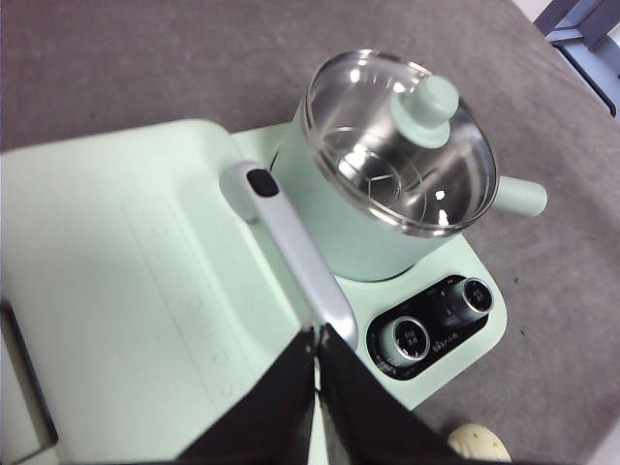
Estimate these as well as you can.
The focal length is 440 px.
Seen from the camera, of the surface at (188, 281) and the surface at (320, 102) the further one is the surface at (320, 102).
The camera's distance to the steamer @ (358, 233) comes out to 29 centimeters.
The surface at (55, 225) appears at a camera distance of 25 centimeters.
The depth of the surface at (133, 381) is 23 centimeters.
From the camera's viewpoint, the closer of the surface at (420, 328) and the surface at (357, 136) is the surface at (420, 328).
